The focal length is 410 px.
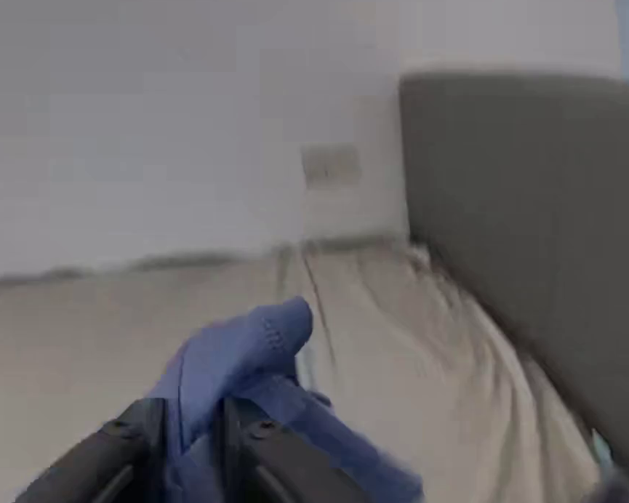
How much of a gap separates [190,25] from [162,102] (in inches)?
10.10

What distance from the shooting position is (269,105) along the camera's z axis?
120.8 cm

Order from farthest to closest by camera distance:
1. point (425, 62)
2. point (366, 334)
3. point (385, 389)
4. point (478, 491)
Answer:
point (425, 62) → point (366, 334) → point (385, 389) → point (478, 491)

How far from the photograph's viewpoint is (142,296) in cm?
130.2

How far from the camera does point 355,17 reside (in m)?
1.168

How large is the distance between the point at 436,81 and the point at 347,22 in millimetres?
363

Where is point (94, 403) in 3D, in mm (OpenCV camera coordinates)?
(-459, 343, 775)

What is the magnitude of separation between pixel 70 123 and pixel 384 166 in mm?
1021

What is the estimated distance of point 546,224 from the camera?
68.4 cm

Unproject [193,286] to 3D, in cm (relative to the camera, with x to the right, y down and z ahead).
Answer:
(-40.5, 11.9, 135.2)

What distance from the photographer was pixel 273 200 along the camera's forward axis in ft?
4.289

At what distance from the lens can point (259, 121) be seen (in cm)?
122.0

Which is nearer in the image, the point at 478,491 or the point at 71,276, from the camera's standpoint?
the point at 478,491

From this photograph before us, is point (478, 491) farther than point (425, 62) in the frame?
No

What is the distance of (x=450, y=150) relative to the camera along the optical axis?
3.390 feet

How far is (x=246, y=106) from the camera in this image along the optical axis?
1.196 m

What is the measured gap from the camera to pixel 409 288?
1.222 m

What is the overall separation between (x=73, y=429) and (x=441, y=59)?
4.234 feet

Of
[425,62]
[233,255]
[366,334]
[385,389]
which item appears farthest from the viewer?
[233,255]

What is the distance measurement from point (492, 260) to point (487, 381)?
0.870ft

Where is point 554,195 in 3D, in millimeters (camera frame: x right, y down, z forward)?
(418, -87, 649)

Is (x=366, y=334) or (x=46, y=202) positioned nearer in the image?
(x=366, y=334)

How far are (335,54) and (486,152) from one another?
0.595 m
